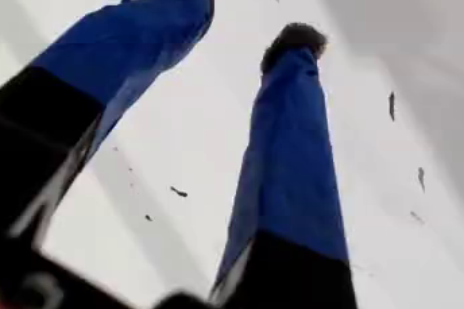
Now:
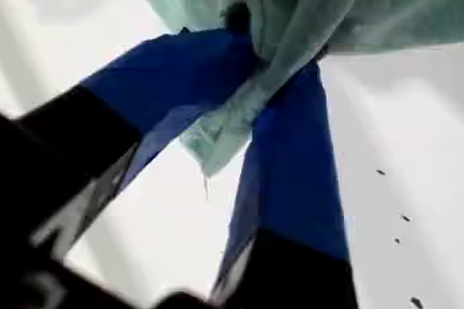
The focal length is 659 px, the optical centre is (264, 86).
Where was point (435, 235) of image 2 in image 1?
[148, 144]
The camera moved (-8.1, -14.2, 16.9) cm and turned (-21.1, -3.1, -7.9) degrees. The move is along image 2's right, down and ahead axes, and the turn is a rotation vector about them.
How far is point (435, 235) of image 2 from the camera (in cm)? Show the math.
Match in image 1: (148, 144)
Lens distortion: small
Without the rotation = (148, 144) rotated by (21.1, 3.1, 7.9) degrees = (191, -118)
Disparity in y = -118 - 235 = -353 px
Pixels from centre = -118 - 86 = -204 px
Depth = (focal length × move down - pixels from centre × move ahead) / disparity = (659 × (-14.2) - (-204) × 16.9) / (-353) = (-9357.8 - (-3447.6)) / (-353) = -5910.2 / (-353) = 16.7 cm
